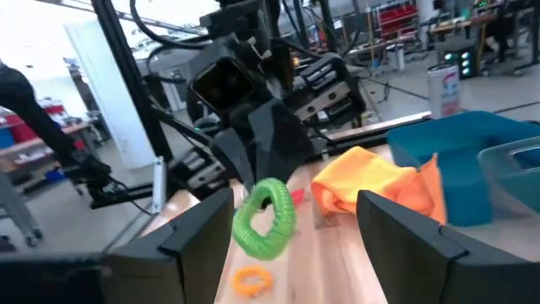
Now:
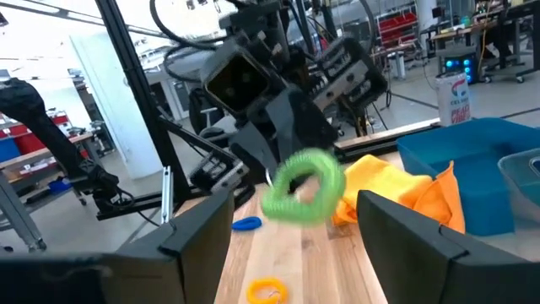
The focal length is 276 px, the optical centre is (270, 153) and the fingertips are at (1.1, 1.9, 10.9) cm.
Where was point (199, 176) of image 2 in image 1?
[179, 169]
